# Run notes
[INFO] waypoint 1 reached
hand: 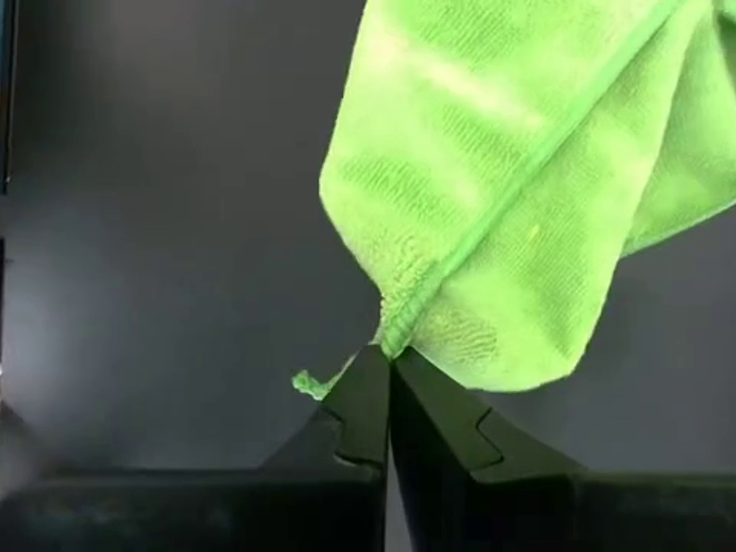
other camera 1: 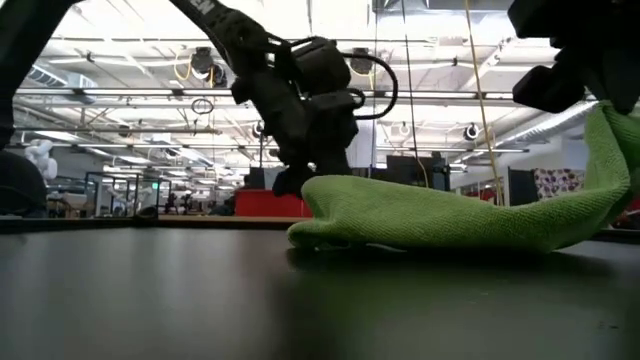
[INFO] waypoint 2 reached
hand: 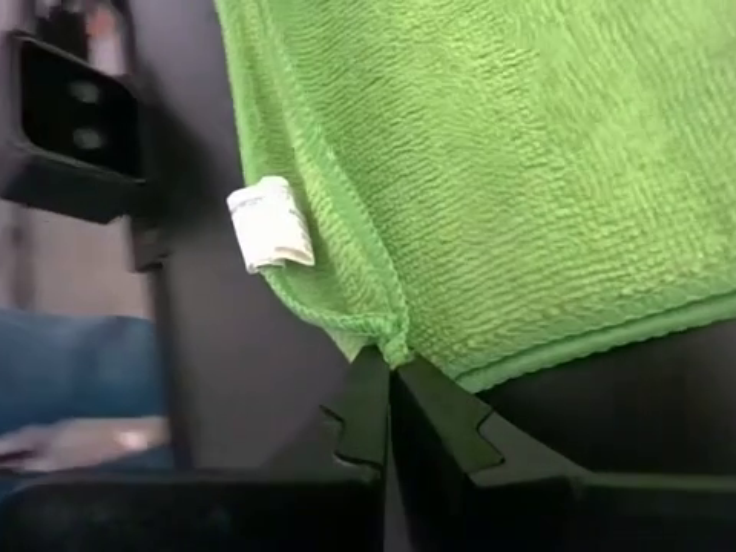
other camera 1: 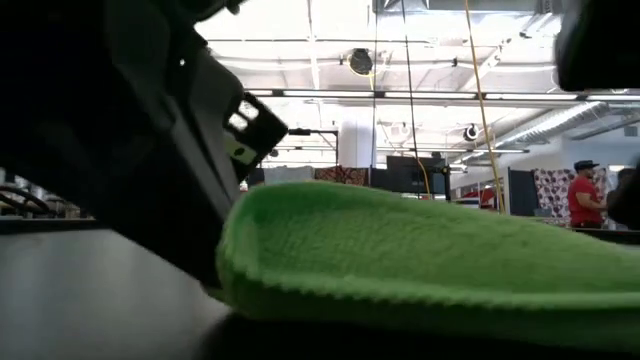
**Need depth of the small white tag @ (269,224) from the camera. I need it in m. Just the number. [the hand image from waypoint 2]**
0.119

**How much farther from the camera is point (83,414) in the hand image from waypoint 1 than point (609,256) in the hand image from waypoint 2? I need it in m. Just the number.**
0.169

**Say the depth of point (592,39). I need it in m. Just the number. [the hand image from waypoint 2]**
0.108

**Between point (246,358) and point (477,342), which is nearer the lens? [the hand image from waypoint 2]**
point (477,342)

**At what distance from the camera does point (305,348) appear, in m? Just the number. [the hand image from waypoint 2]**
0.133

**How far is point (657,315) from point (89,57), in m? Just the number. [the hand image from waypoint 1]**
0.302

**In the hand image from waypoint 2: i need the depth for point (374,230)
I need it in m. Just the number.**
0.121

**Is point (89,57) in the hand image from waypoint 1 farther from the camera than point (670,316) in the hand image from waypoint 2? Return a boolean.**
true

